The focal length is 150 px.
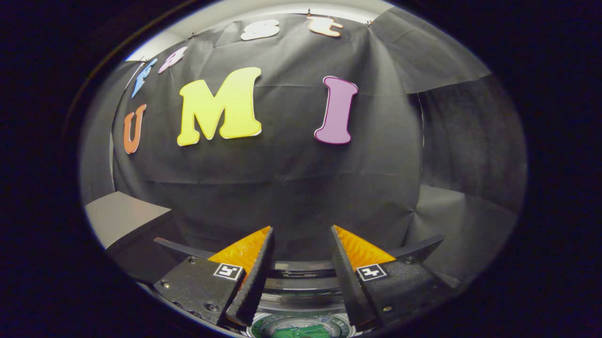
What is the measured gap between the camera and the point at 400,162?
465mm

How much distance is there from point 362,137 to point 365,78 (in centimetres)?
27.8

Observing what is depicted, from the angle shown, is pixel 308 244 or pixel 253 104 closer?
pixel 253 104

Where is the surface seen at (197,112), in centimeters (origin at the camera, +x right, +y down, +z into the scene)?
(-40.2, -24.9, 41.7)

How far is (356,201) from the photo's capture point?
534mm

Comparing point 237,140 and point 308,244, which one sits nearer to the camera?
point 237,140

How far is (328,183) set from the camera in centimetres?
52.5

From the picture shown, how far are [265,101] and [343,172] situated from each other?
0.386 metres

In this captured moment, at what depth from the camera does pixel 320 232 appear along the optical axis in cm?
56.0

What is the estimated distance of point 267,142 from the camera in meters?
0.478

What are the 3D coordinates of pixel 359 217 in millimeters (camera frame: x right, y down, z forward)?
(211, 213, 543)

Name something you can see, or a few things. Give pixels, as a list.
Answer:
- washer (301, 277)

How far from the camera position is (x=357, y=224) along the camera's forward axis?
1.798ft

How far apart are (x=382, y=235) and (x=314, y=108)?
613 millimetres

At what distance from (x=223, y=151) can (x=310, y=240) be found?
51.6 cm

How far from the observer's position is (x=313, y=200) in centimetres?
53.4

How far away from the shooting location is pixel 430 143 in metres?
0.402
